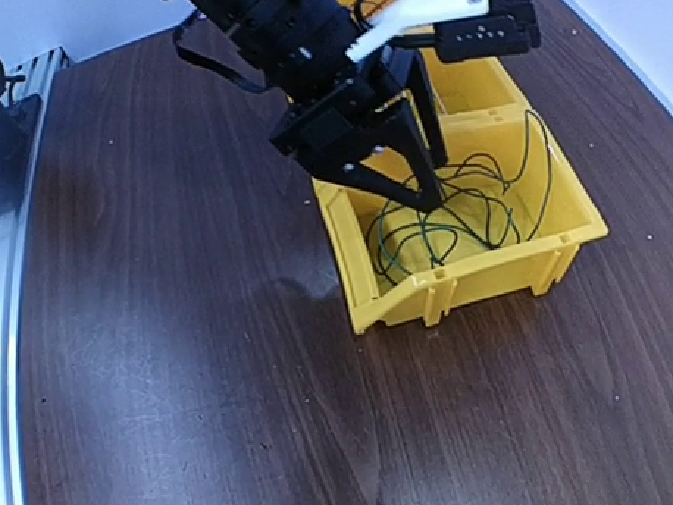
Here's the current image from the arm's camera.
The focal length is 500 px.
Estimate the depth separation of the spot at pixel (647,57) relative to the spot at pixel (498,416). (Unit: inches) A rough figure will do.
=> Something like 7 inches.
I'd like to know the distance between the spot at pixel (550,122) and the spot at pixel (647,57). (Unit: inches) A rough figure will do.
=> About 8 inches, straight-line.
Depth to the spot at pixel (550,122), please. (Unit: inches) A rough figure will do.
=> About 18 inches from the camera.
From this vantage point, how far off is the spot at pixel (28,112) in inches? A rough figure will do.
=> It's roughly 21 inches from the lens.
the depth at the spot at pixel (175,143) in inches? A rough figure will do.
=> Somewhere near 19 inches.
Given the spot at pixel (102,345) and the spot at pixel (400,491), return the one farther from the camera.
=> The spot at pixel (102,345), by depth.
